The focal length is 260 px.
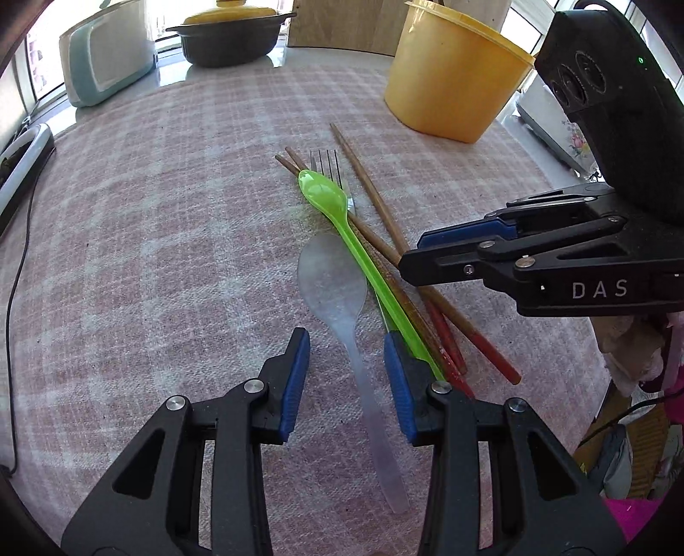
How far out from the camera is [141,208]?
0.453 feet

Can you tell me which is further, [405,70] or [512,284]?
[405,70]

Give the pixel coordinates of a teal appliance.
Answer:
(107, 64)

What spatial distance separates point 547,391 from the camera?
0.452ft

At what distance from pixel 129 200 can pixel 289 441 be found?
0.186 m

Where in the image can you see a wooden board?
(342, 21)

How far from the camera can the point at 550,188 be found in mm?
287

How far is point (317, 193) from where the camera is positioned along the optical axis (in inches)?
5.63

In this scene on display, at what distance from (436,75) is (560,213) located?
17.2cm

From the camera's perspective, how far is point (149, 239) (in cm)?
13.0

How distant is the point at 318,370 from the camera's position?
0.121 meters

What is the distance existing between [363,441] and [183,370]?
94 millimetres

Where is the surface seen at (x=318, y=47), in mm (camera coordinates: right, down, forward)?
(-46, -416, 362)

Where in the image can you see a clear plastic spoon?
(337, 282)

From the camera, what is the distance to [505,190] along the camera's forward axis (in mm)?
239

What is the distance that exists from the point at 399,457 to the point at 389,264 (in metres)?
0.110

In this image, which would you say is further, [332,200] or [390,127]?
[390,127]

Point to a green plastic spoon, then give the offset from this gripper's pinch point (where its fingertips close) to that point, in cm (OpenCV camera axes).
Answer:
[329,200], offset (-0.7, -7.3, 1.2)

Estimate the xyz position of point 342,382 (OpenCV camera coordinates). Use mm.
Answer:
(0, 55, 121)

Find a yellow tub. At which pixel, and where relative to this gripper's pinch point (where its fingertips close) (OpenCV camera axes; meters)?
(452,72), offset (0.101, -0.215, 0.044)

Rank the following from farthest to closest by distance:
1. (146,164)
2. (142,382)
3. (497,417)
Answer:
(146,164)
(142,382)
(497,417)

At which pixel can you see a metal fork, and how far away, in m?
[326,160], 0.191 m

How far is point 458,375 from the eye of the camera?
0.129m
